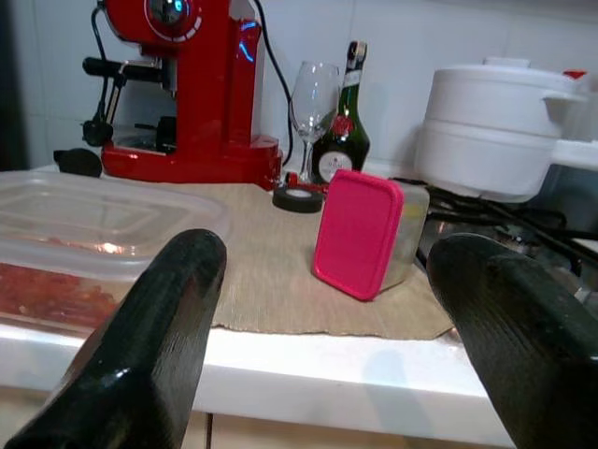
Need depth of the pink lid from the camera. Give it in cm. Roughly is fine. Tell me briefly. 29 cm or so.
If you measured the pink lid with a tape, what would you get along its longest side? Give it in cm. Roughly is fine. Tell me briefly. Somewhere around 9 cm.
